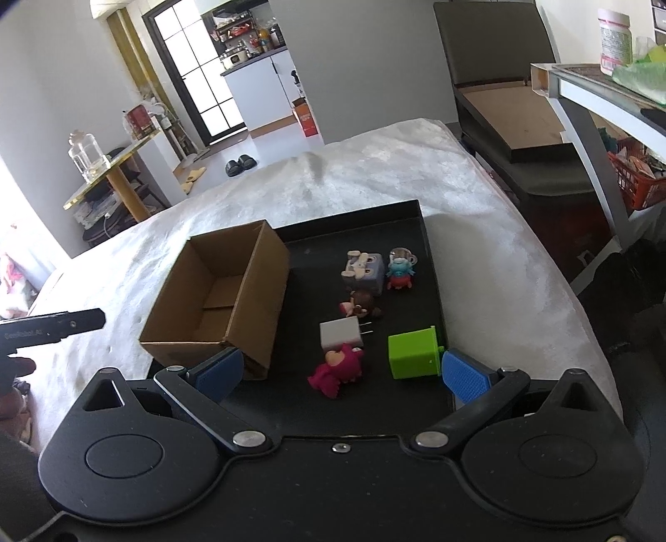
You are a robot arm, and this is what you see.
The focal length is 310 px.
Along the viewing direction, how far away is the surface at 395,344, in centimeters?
approximately 27.4 cm
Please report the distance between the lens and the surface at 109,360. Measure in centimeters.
approximately 44.1 cm
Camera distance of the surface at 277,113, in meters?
approximately 2.470 m
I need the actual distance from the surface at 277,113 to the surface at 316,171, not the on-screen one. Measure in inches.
approximately 87.4 in
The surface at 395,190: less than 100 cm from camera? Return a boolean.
true
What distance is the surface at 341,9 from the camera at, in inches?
approximately 42.1 in
